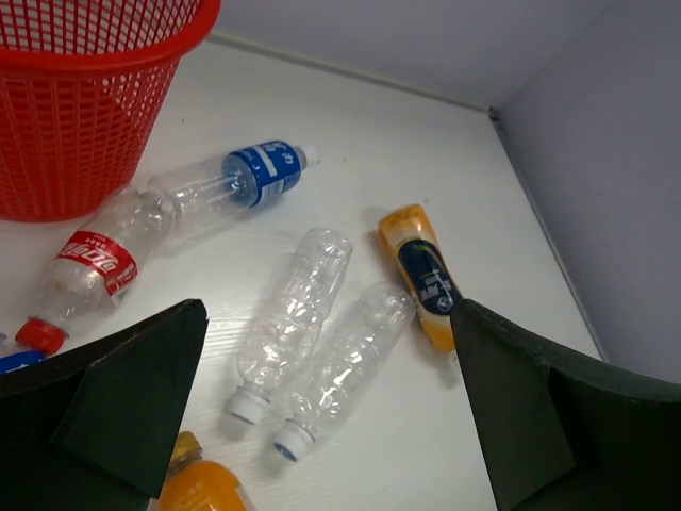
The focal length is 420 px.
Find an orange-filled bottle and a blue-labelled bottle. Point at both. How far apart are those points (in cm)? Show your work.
Orange-filled bottle: at (199, 484), depth ≈ 29.9 cm
Blue-labelled bottle: at (206, 192), depth ≈ 42.2 cm
Difference in the image plane ≈ 23.5 cm
Depth difference = 42.2 - 29.9 = 12.3 cm
Distance = √(difference in the image plane² + depth difference²) = √(23.5² + 12.3²) = 26.5 cm
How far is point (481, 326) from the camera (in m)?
0.121
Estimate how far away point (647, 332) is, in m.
0.689
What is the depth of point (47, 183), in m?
0.325
